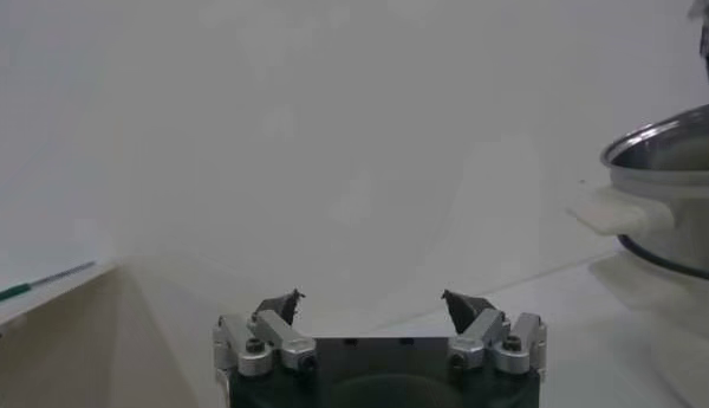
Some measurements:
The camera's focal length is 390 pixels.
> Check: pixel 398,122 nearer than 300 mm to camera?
No.
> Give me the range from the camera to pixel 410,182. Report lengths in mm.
615 mm.
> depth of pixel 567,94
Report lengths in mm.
590 mm.
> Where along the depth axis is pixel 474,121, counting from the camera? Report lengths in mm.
597 mm.
